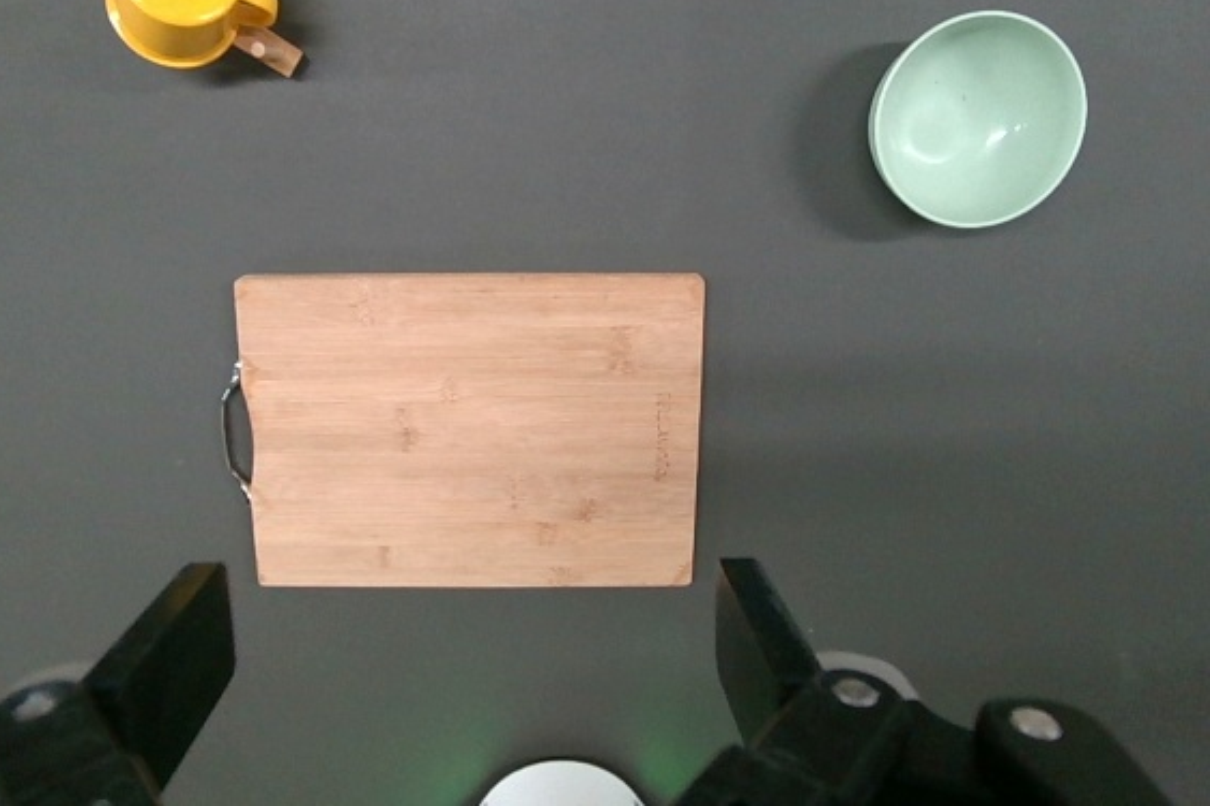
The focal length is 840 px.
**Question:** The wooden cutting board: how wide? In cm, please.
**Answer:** 32.4 centimeters

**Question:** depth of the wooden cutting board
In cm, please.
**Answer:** 60.6 centimeters

